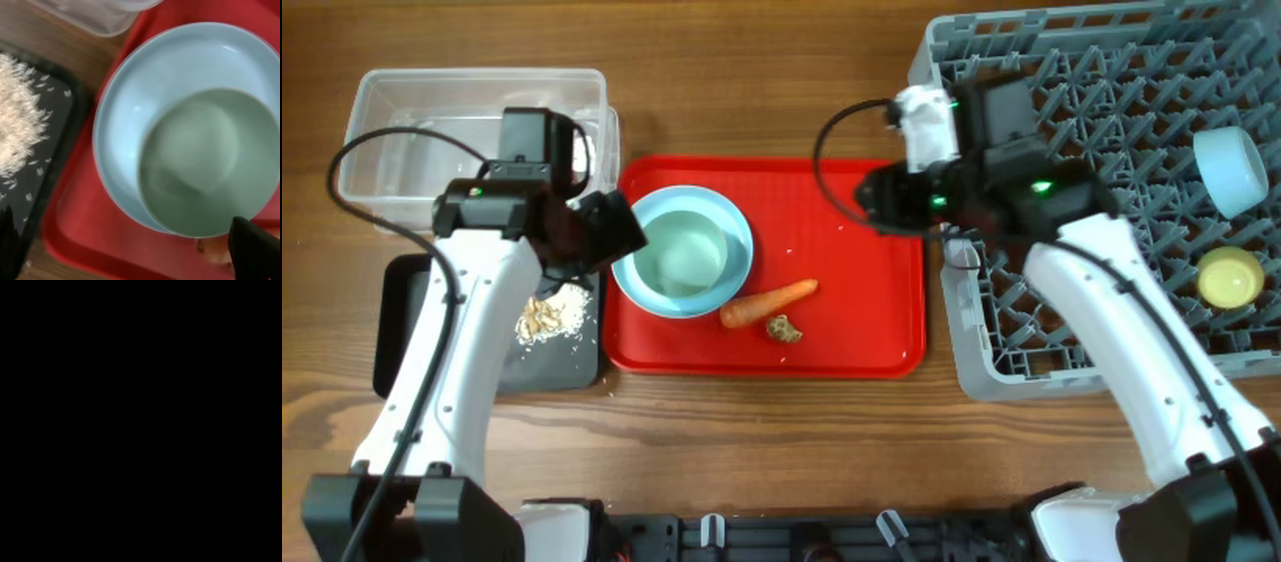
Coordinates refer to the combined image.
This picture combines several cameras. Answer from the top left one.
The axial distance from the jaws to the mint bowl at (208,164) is 0.13m.
